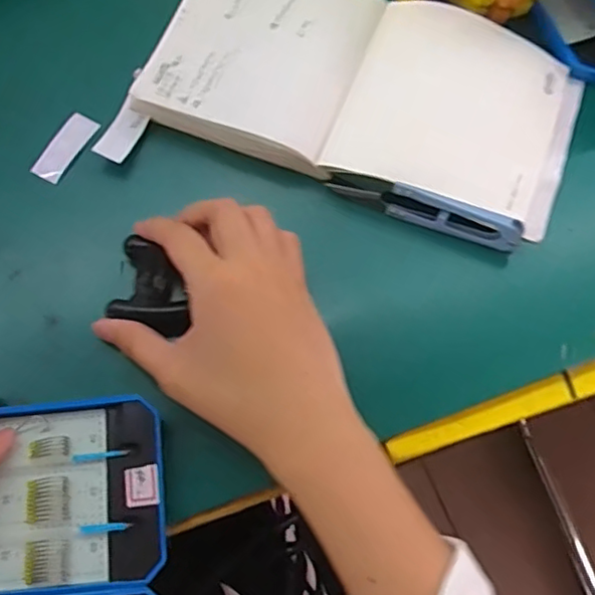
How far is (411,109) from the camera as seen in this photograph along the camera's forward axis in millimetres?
370

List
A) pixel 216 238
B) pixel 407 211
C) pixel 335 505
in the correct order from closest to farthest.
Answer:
1. pixel 335 505
2. pixel 216 238
3. pixel 407 211

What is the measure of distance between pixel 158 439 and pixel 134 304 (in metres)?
0.073

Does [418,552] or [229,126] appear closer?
[418,552]

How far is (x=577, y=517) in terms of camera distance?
1.055 metres

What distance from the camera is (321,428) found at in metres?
0.265

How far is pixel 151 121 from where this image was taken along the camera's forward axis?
1.180ft

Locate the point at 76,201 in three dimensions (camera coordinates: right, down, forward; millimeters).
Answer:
(-131, -57, 359)

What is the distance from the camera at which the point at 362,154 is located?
0.356 meters

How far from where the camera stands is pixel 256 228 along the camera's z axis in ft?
1.006

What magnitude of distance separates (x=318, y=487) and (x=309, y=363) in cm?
5.3

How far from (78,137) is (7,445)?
0.192 m

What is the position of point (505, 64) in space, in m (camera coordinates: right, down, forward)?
(0.120, -0.136, 0.384)

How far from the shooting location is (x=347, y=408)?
27.4 centimetres

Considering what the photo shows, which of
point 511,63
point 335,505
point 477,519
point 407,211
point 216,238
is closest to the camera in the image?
point 335,505

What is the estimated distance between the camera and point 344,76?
0.370 metres

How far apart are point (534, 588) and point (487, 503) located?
0.140m

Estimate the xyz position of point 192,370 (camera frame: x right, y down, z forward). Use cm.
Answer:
(-4.8, 3.3, 28.0)

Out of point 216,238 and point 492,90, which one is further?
point 492,90

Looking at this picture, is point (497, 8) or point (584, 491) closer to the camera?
point (497, 8)

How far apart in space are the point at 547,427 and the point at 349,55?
84.1 cm

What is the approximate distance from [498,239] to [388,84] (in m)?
0.114

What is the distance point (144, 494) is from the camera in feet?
0.941
